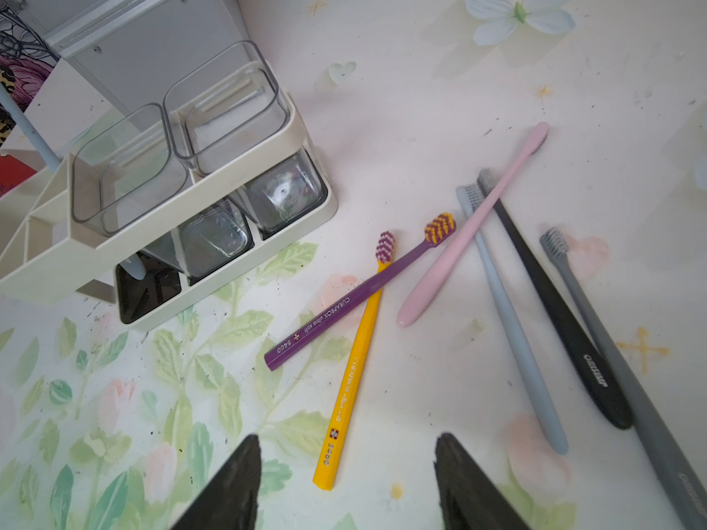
Estimate the distance between the camera and pixel (477, 311). (in mm)
218 mm.
Give the 3D distance separating pixel (570, 64) and pixel (148, 77). (in mm)
416 mm.
Please report the distance between the lens and pixel (559, 66). (in mm)
282 mm.
Measure how far pixel (407, 108) and pixel (559, 66) are from each other. (in mm)
138 mm.
camera to pixel (407, 108) distance pls
(in mm)
306 mm.
Is pixel (313, 429) or is pixel (570, 64) the farther one from the camera?
Pixel (570, 64).
closer one? pixel (677, 215) / pixel (148, 77)
Pixel (677, 215).
